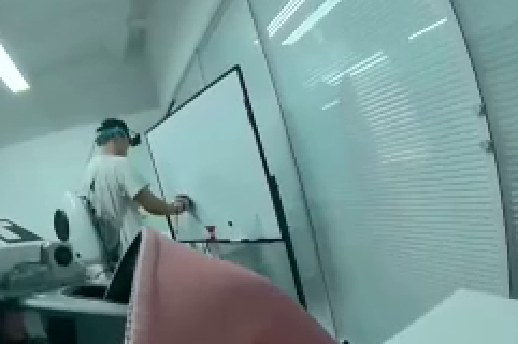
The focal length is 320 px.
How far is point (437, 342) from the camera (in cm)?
57.1
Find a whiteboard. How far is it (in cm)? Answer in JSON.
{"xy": [205, 147], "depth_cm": 195.2}
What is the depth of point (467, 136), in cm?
87.6
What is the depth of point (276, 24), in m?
1.616
